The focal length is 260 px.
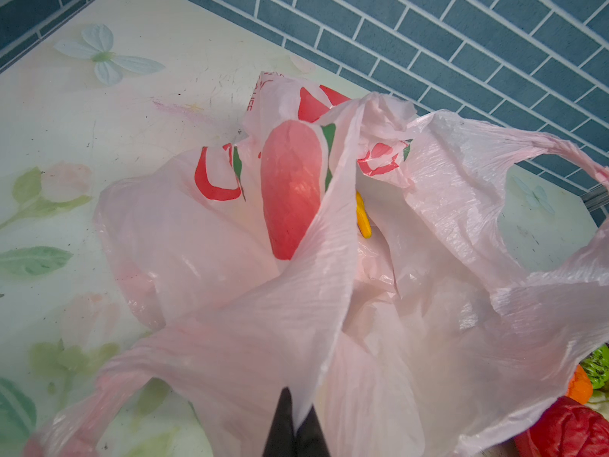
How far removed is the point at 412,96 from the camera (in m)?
0.605

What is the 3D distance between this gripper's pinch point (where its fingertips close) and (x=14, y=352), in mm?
215

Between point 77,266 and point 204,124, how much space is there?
0.707 feet

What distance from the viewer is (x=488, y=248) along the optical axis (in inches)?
9.12

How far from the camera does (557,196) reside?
2.212 feet

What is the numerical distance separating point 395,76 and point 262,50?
0.284 metres

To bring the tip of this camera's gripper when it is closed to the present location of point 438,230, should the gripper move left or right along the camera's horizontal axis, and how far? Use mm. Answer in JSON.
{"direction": "right", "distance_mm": 128}

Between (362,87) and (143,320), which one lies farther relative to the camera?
(362,87)

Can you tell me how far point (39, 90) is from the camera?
276 millimetres

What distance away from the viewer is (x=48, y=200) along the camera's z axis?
22.4 cm

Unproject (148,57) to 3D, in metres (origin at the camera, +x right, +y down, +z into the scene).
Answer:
(-0.218, -0.221, 0.365)

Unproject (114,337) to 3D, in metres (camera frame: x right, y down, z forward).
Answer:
(-0.152, 0.081, 0.191)

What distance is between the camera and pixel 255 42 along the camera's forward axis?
1.592 feet

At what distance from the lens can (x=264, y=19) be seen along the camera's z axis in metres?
0.516

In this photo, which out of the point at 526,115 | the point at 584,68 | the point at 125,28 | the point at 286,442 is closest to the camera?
the point at 286,442

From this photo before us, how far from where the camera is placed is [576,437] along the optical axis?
0.740 ft

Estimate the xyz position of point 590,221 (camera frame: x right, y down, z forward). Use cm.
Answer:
(71.7, -1.4, 68.0)

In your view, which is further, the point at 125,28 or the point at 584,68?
the point at 584,68

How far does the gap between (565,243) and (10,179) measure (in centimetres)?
89.5

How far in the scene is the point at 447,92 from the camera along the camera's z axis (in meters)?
0.592

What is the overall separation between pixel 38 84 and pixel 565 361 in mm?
528

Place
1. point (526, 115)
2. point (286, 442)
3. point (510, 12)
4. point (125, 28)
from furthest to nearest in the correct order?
point (526, 115) > point (510, 12) > point (125, 28) > point (286, 442)

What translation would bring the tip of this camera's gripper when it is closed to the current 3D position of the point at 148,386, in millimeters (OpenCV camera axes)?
(-116, 56, 93)

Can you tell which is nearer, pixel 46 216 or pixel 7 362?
pixel 7 362

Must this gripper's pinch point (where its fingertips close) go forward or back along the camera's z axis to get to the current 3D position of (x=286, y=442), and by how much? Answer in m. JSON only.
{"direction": "back", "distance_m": 0.027}

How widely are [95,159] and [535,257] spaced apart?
70.0 cm

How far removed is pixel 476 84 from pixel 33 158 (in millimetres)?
735
